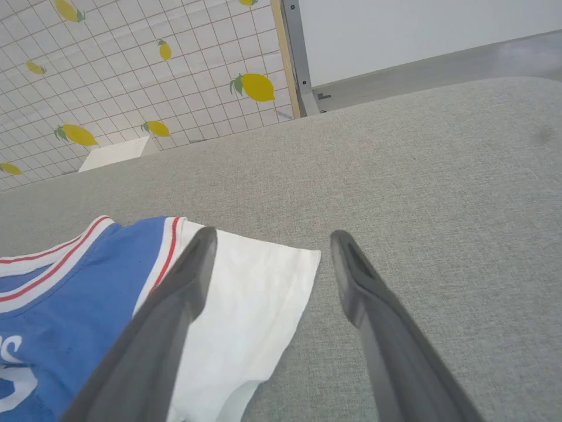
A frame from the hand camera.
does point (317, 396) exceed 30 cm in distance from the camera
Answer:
No.
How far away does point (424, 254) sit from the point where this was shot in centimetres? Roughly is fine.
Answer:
20 cm.
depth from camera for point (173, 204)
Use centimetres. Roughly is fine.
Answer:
29 cm.
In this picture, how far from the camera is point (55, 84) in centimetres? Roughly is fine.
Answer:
74 cm.
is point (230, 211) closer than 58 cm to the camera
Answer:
Yes.
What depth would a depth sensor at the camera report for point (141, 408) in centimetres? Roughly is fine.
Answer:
5 cm.
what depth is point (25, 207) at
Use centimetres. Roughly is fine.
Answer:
36 cm.
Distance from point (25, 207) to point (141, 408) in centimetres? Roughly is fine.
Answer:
44 cm.
